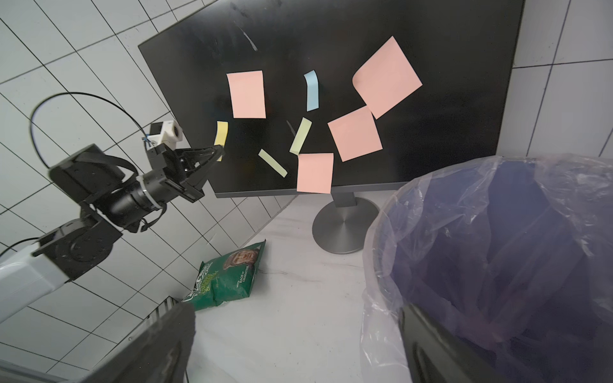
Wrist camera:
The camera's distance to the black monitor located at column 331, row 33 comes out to 31.9 centimeters.
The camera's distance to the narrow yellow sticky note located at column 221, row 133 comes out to 50.7 centimeters.
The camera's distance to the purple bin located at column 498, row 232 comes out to 28.8 centimeters.
